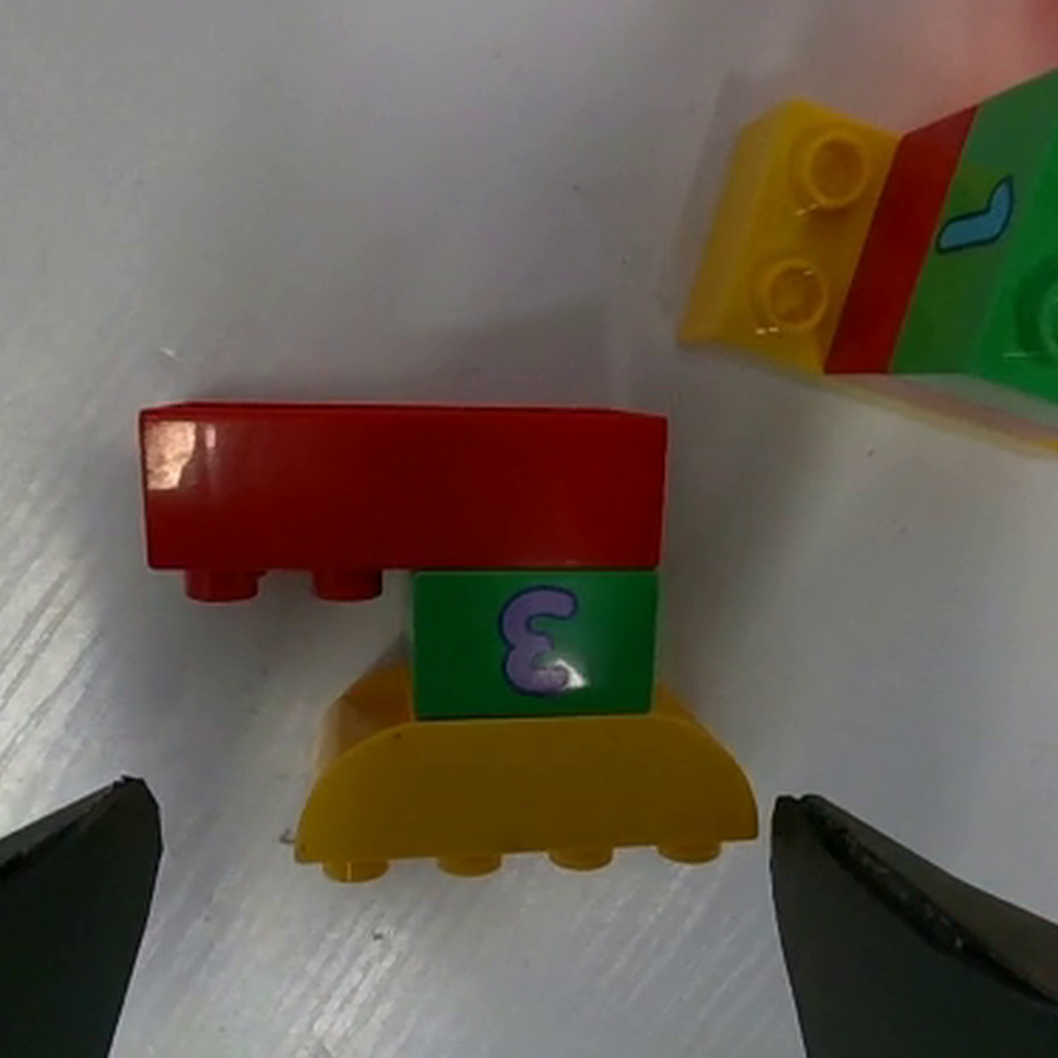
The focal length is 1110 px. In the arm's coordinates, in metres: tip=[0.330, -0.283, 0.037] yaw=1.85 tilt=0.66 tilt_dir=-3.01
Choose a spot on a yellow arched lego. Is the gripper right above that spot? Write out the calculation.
Yellow arched lego: pixel (575, 787)
Spot straight below the gripper: (461, 811)
Gap right in the image: about 0.016 m
Gap up in the image: about 0.004 m
Image right, in the arm's axes = (cos(yaw), sin(yaw)) = (cos(1.85), sin(1.85)) = (-0.276, 0.961)
Image up, in the arm's axes = (-sin(yaw), cos(yaw)) = (-0.961, -0.276)
Move = gap right * image right + gap up * image up = 0.016 * (-0.276, 0.961) + 0.004 * (-0.961, -0.276) = (-0.008, 0.014) m
Target = tip + move = (0.330, -0.283) + (-0.008, 0.014) = (0.322, -0.269) m
Length of the move = sqrt((-0.008)^2 + 0.014^2) = 0.016 m
Lined up (within 0.02 m)? 0.016 < 0.02, so yes
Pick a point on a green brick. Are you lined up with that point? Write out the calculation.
Green brick: pixel (504, 643)
Spot straight below the gripper: (461, 811)
Gap right in the image: about 0.006 m
Gap up in the image: about 0.023 m
Image right, in the arm's axes = (cos(yaw), sin(yaw)) = (cos(1.85), sin(1.85)) = (-0.276, 0.961)
Image up, in the arm's axes = (-sin(yaw), cos(yaw)) = (-0.961, -0.276)
Move = gap right * image right + gap up * image up = 0.006 * (-0.276, 0.961) + 0.023 * (-0.961, -0.276) = (-0.024, -0.001) m
Target = tip + move = (0.330, -0.283) + (-0.024, -0.001) = (0.306, -0.284) m
Length of the move = sqrt((-0.024)^2 + (-0.001)^2) = 0.024 m
Lined up (within 0.02 m)? 0.024 >= 0.02, so no
